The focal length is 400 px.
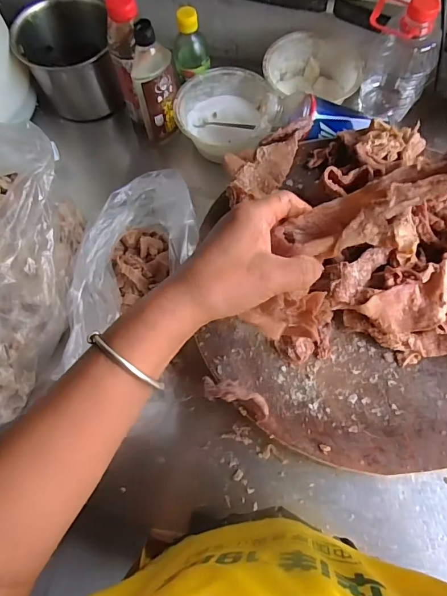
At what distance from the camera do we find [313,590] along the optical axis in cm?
22.1

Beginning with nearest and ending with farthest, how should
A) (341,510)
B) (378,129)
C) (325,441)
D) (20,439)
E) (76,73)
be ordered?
(20,439) → (325,441) → (341,510) → (378,129) → (76,73)

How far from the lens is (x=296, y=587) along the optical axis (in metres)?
0.221

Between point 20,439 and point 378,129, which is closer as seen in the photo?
point 20,439

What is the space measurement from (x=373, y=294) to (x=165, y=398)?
0.284m

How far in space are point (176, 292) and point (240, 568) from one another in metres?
0.169

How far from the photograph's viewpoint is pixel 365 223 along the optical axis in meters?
0.277

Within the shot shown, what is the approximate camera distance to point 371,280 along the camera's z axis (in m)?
0.462

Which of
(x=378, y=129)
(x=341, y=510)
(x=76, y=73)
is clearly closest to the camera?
(x=341, y=510)

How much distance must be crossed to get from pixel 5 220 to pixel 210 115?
383 mm

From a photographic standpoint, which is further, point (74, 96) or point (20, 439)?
point (74, 96)

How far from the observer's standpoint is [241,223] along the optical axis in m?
0.270

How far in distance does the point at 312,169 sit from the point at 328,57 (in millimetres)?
274

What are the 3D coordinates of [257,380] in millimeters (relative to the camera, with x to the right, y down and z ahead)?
(40, 98, 482)

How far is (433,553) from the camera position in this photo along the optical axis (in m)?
0.480

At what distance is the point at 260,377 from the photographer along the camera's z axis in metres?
0.484

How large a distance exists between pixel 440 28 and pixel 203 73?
0.358 m

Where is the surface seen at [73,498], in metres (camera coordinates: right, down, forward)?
(-0.097, 0.130, 0.262)

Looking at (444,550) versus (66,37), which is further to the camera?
(66,37)

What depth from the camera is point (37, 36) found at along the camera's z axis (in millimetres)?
709

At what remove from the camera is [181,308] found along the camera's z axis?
256 mm

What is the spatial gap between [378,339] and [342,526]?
23.2cm

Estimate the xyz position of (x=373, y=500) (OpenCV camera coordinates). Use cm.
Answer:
(18.7, 25.2, 50.5)
